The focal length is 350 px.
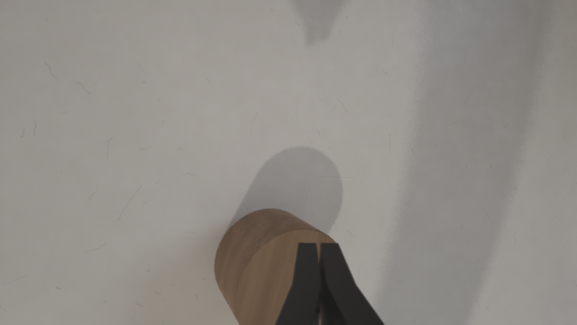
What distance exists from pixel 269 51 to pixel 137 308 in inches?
5.93

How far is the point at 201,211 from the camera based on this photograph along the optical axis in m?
0.18

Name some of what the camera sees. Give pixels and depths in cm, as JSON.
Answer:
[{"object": "cylinder", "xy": [261, 263], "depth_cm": 15.9}]

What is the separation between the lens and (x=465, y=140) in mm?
265

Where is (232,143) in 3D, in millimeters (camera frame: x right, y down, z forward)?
(-30, -10, 188)

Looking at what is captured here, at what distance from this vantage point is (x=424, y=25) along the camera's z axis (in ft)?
0.77

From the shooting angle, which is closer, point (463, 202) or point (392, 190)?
point (392, 190)

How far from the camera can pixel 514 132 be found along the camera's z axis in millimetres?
289

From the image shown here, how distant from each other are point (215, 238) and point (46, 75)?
109 millimetres

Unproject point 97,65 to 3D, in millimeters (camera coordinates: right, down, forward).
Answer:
(-86, -44, 157)

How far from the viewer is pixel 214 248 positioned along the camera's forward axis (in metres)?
0.19

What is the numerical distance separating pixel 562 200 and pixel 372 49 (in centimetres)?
26.0

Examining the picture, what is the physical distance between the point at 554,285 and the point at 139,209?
0.39 metres

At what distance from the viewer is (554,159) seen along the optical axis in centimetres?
31.8

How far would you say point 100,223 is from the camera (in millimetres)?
165

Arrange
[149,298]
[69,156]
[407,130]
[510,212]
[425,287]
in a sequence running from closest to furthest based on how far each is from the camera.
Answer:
[69,156] < [149,298] < [407,130] < [425,287] < [510,212]

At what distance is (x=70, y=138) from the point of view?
15.6cm

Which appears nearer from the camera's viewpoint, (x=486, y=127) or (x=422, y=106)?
(x=422, y=106)
